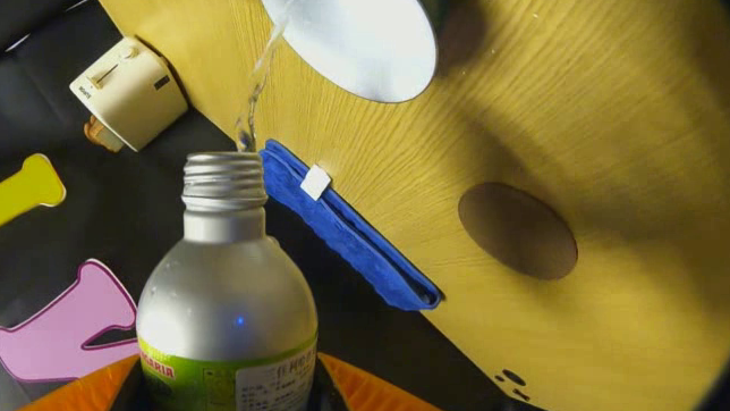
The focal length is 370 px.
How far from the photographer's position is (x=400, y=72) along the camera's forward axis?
136 mm

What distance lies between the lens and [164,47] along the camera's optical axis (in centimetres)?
45.7

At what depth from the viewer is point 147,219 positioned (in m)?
0.54

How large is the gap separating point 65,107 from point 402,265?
730 millimetres

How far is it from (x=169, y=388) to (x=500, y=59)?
0.20 metres

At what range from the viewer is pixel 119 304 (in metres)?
0.45

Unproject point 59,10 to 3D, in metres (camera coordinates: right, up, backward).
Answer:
(-0.661, 0.547, -0.520)

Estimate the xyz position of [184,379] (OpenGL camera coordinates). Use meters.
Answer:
(-0.048, -0.059, -0.086)

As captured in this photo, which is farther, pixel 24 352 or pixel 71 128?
pixel 71 128

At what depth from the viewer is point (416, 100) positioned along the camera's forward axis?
0.733ft

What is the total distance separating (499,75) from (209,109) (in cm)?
55.7

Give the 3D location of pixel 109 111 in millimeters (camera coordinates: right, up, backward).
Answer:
(-398, 178, -467)

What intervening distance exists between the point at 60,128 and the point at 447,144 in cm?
71.9

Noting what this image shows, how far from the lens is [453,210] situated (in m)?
0.30

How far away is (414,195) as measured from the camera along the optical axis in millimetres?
336

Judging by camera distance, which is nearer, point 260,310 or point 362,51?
point 260,310

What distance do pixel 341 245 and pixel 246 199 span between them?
1.527ft

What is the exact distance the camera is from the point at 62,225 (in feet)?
1.56

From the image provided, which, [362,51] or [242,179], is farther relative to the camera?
[362,51]

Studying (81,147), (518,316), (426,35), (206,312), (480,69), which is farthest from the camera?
(81,147)

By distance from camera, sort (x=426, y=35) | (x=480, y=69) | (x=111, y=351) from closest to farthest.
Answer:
(x=426, y=35) < (x=480, y=69) < (x=111, y=351)

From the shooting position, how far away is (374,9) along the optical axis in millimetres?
118

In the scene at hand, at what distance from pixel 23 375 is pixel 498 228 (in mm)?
704
